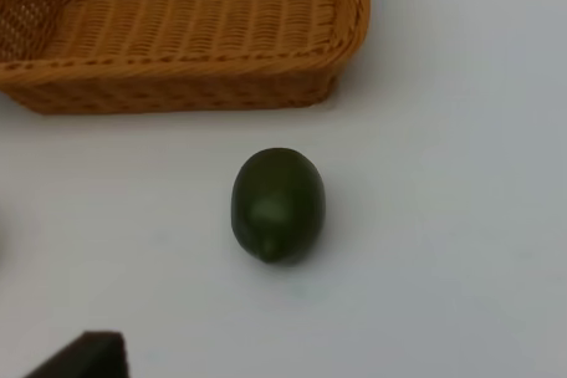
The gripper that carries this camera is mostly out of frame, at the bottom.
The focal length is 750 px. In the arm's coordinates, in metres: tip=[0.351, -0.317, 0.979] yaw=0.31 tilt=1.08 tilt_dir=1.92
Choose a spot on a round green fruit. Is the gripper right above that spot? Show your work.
Round green fruit: at (277, 203)
Where the gripper would land: below the picture
Offset right in the picture ≈ -0.067 m
Offset up in the picture ≈ 0.199 m
Picture right, in the arm's axes = (cos(yaw), sin(yaw)) = (cos(0.31), sin(0.31)) = (0.952, 0.305)
Picture up, in the arm's axes = (-sin(yaw), cos(yaw)) = (-0.305, 0.952)
Move = offset right × picture right + offset up × picture up = -0.067 × (0.952, 0.305) + 0.199 × (-0.305, 0.952) = (-0.124, 0.169) m
Target = tip + move = (0.351, -0.317) + (-0.124, 0.169) = (0.227, -0.148) m
Length of the move = √((-0.124)² + 0.169²) = 0.210 m
Lined up (within 0.02 m)? 0.210 ≥ 0.02, so no
